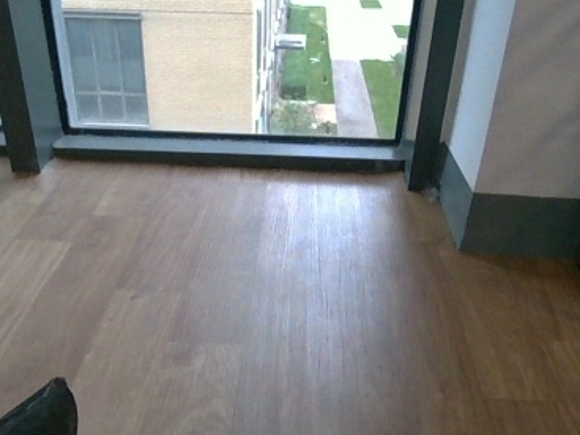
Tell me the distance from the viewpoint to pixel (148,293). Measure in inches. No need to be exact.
Roughly 38 in from the viewpoint.

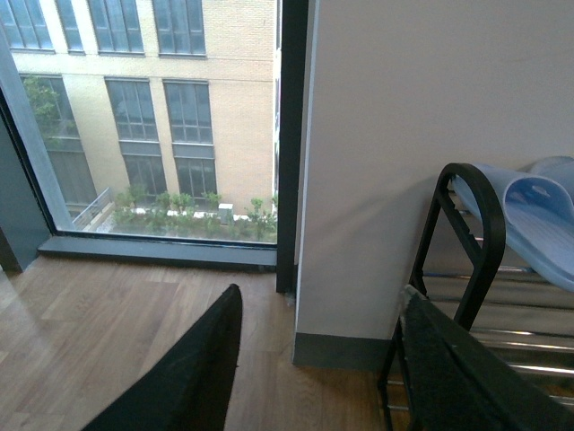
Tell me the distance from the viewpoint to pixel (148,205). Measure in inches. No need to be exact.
Roughly 42 in from the viewpoint.

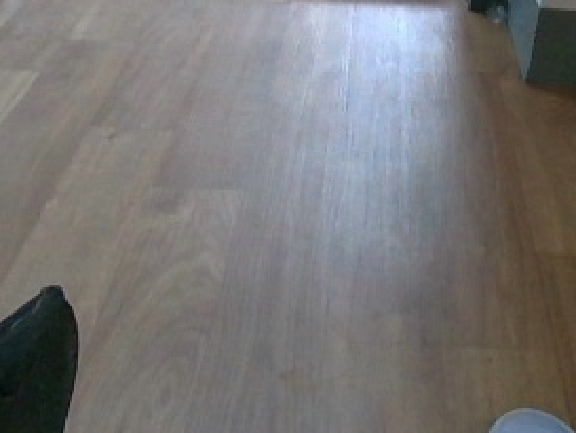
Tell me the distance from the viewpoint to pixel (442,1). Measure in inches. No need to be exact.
Roughly 52 in from the viewpoint.

